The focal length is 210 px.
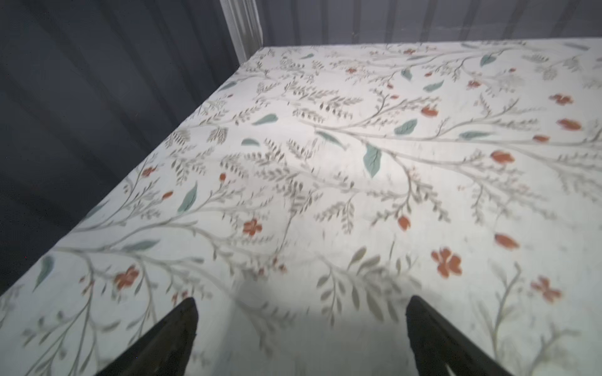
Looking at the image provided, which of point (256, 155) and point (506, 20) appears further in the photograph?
point (506, 20)

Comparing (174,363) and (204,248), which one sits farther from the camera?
(204,248)

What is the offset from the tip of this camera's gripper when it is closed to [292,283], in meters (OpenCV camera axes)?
(-0.005, 0.004, 0.035)

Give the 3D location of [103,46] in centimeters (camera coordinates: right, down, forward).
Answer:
(-21.1, -14.1, 22.5)

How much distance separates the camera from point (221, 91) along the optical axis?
1.004 ft

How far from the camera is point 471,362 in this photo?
0.061 meters

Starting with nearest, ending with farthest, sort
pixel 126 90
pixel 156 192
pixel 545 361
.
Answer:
pixel 545 361 < pixel 156 192 < pixel 126 90

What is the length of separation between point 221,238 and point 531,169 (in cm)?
23.5

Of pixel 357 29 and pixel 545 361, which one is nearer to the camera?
pixel 545 361

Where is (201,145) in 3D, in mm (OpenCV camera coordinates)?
(-110, -44, 232)

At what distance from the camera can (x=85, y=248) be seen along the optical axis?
0.167m

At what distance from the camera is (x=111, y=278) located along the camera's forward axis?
14.8 cm

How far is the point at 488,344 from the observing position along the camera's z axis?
10.0 cm

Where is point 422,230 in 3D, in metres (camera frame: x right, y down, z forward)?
(0.080, 0.026, 0.139)

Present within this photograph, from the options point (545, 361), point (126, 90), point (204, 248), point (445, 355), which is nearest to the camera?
point (445, 355)

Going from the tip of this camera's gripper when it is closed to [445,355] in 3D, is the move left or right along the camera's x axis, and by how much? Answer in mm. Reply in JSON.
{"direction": "right", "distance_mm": 48}

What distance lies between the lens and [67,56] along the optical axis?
0.201 meters

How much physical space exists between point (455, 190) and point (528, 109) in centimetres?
12.9

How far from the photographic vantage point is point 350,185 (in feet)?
0.556

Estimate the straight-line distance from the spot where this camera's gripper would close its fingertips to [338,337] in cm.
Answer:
3.3

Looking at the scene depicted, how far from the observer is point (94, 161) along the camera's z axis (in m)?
0.232

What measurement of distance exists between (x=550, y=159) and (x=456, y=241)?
109mm

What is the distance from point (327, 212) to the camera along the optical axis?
0.515 ft

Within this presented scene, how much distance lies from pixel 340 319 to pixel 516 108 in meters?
0.246

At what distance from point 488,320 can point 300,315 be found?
9.5cm

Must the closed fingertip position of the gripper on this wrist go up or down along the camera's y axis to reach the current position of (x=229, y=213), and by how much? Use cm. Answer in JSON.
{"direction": "up", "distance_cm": 3.2}

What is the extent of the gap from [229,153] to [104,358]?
0.528ft
